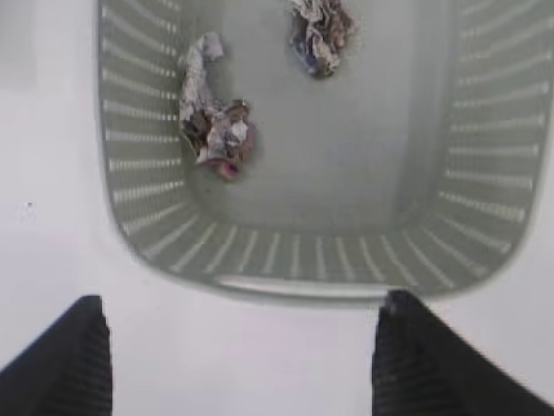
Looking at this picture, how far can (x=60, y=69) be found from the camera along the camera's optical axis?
31.0 cm

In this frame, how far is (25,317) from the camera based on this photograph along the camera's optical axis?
319mm

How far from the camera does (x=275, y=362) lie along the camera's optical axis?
1.037 ft

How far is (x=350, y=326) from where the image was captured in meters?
0.31

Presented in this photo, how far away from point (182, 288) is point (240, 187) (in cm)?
5.9

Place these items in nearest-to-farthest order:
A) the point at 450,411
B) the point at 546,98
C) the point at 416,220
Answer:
the point at 450,411 → the point at 546,98 → the point at 416,220

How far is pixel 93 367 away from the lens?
10.4 cm

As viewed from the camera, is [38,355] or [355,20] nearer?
[38,355]

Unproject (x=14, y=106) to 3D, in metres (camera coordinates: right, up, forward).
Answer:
(-0.132, 0.051, 0.312)

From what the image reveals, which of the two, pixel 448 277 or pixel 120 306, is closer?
pixel 448 277

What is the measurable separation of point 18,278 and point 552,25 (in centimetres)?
26.4

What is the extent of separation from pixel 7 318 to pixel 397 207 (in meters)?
0.20

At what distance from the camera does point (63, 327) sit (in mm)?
102

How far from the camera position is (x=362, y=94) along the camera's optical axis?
303mm

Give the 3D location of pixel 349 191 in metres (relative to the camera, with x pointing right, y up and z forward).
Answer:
(0.035, 0.008, 0.307)

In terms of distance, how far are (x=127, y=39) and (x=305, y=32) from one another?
0.09 m

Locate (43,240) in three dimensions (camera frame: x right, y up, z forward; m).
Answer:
(-0.118, -0.017, 0.316)

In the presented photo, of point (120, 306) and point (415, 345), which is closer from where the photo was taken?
point (415, 345)

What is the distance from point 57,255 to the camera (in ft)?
1.04

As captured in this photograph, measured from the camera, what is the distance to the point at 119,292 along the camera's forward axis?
317 millimetres

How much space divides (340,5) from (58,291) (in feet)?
0.64

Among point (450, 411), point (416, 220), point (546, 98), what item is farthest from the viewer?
point (416, 220)

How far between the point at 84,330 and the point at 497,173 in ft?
0.61
